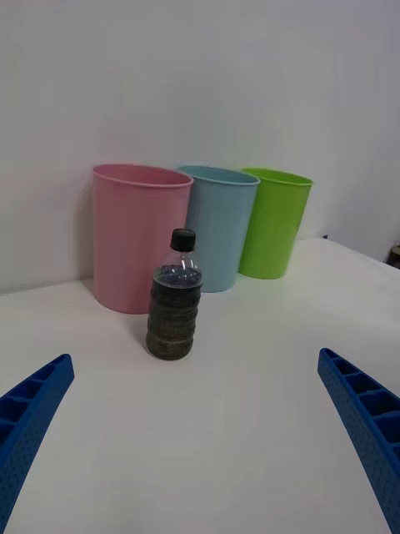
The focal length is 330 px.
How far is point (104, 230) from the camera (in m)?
0.505
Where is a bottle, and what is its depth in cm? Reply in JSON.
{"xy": [174, 301], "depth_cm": 42.0}
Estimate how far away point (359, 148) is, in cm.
99.5
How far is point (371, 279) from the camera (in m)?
0.814
